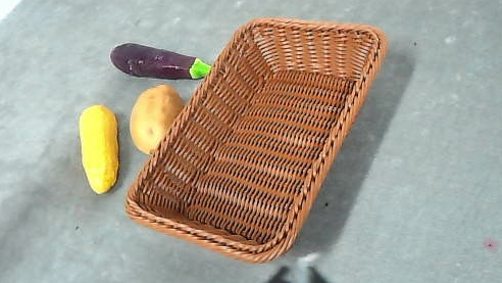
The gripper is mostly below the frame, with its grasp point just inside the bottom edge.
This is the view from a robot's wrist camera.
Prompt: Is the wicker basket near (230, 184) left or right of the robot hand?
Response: left

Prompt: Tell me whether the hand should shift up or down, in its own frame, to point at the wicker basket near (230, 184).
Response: down

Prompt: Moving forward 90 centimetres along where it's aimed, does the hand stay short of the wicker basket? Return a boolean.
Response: false

